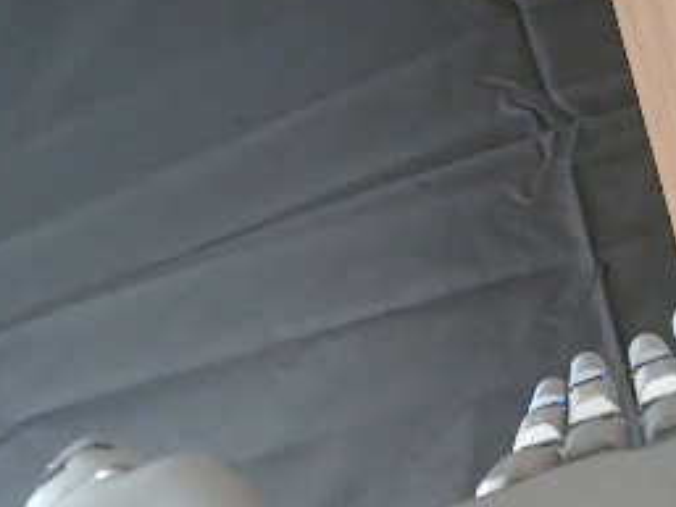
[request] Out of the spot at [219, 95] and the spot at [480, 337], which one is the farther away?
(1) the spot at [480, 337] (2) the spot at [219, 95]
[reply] 2
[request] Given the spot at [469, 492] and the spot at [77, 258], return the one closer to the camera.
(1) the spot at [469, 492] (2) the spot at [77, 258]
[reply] 1
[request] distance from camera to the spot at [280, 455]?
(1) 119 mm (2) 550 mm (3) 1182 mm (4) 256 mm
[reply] 2
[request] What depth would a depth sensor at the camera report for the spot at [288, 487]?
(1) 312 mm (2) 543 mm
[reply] 2
